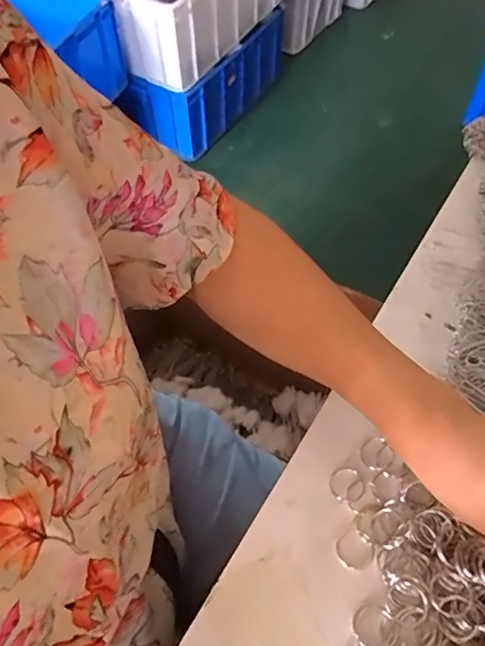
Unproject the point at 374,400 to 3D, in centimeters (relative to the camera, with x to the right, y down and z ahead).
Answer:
(7.8, 4.6, 29.9)

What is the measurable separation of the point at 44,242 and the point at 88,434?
91 millimetres

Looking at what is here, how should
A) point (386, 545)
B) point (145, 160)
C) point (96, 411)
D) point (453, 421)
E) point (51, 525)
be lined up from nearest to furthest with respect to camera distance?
point (51, 525)
point (96, 411)
point (453, 421)
point (145, 160)
point (386, 545)

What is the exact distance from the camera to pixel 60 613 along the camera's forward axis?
9.27 inches

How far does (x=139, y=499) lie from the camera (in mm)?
311

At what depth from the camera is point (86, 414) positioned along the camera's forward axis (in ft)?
0.78

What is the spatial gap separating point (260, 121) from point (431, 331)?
1.67 metres

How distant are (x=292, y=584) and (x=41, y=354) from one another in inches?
8.81

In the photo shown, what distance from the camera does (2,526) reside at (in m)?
0.20

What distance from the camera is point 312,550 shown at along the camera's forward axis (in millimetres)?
339

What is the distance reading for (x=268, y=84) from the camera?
6.491ft

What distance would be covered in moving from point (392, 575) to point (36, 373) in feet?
0.83

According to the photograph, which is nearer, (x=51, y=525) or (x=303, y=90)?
(x=51, y=525)

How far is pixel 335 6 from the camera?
1998 millimetres

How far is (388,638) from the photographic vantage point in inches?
12.12

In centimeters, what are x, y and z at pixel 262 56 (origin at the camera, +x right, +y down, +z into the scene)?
(6.6, -89.1, 169.3)

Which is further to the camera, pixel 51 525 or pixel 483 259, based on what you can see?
pixel 483 259

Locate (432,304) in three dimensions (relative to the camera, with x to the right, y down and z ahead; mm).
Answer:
(167, -16, 445)

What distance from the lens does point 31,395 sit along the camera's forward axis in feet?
0.71

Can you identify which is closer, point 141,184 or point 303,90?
point 141,184

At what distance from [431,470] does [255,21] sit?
1655mm

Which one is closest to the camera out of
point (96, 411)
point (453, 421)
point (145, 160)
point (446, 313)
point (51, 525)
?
point (51, 525)

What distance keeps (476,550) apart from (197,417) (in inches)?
10.71
